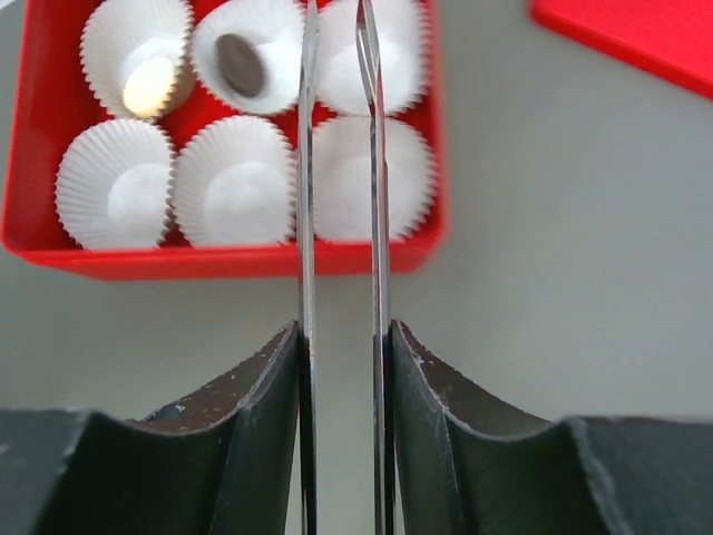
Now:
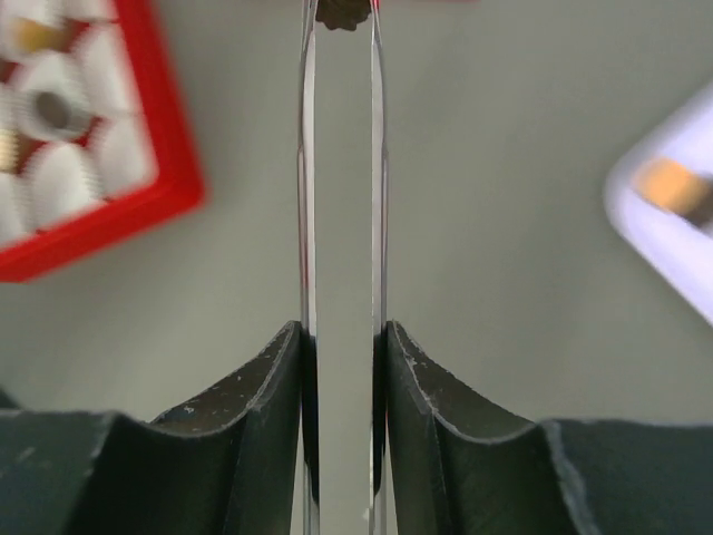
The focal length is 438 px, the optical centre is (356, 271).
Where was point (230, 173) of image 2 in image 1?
[463, 241]
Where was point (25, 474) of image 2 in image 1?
on the gripper
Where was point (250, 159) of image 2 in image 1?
[496, 235]
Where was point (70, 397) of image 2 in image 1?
hidden
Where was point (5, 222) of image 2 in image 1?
[105, 187]
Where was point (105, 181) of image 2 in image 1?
[297, 191]
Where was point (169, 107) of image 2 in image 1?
[424, 130]
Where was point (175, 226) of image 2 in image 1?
[364, 284]
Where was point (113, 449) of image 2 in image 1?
on the gripper
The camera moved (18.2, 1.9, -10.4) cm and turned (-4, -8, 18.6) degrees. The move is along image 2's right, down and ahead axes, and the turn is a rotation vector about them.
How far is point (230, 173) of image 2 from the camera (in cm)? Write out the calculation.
Same point in image 1: (463, 241)
Lens distortion: small
With the camera's turn undone = (463, 241) rotated by (4, 8, -18.6) degrees = (510, 164)
Shift in x = 510 - 230 = 280 px
Pixels from centre = 510 - 356 = 154 px
Depth = (focal length * move right - pixels from centre * move ahead) / shift = (438 * 18.2 - 154 * (-10.4)) / 280 = (7971.6 - (-1601.6)) / 280 = 9573.2 / 280 = 34.2 cm
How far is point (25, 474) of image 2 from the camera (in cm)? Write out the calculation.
Same point in image 1: it moves with the camera, so can't triangulate
Estimated depth ~ 3.1 cm
